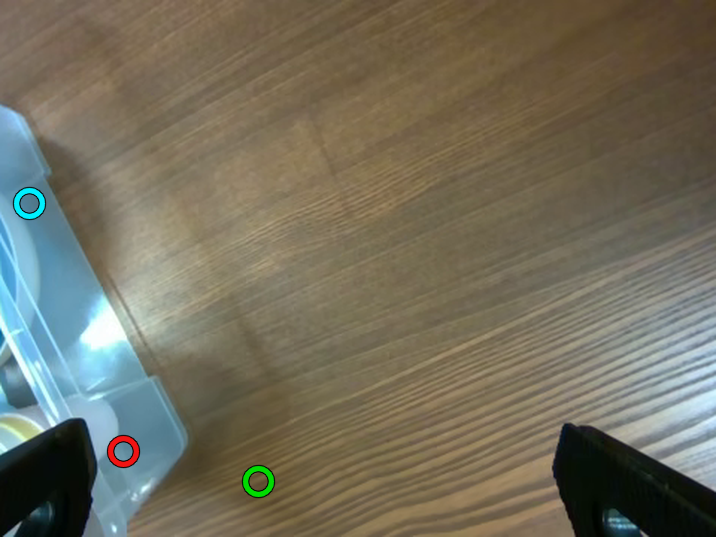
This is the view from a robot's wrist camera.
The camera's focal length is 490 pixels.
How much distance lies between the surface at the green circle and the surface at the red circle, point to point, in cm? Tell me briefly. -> Around 12.4 cm, point to point.
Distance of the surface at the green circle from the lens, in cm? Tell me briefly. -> Maybe 40.7 cm.
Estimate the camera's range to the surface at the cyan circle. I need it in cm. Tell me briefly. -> Looks like 37.2 cm.
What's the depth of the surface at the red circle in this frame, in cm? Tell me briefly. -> 32.7 cm or so.
